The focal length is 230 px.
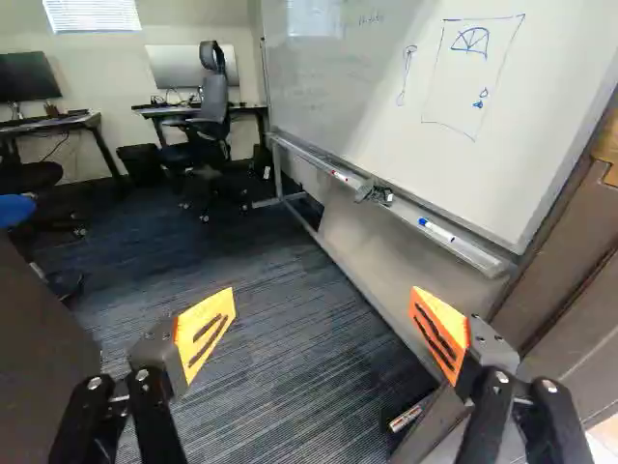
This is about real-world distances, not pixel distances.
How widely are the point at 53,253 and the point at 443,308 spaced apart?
2.468m

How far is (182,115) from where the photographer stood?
2487mm

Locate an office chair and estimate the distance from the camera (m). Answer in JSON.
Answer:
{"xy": [209, 110], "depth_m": 1.834}

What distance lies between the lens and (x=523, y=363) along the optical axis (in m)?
0.272

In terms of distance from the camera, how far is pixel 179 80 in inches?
92.64

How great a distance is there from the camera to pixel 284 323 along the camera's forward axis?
3.887 feet

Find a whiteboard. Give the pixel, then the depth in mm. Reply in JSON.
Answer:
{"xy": [425, 107], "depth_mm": 632}

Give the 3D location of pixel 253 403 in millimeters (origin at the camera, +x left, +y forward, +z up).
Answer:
(252, 894, -639)

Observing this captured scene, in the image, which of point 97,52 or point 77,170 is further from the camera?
point 77,170

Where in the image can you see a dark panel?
(39, 339)

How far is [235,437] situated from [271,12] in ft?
6.750

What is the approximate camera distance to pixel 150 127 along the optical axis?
2523 millimetres

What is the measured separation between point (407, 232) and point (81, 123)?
2708 mm

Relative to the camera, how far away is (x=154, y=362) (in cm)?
10.6

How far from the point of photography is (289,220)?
2.009m

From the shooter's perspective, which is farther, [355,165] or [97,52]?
[97,52]

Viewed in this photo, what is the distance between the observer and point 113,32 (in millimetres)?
2010

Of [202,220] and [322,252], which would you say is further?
[202,220]

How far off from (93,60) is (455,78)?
313.3 centimetres

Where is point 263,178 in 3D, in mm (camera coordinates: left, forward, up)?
(665, 2795, 757)
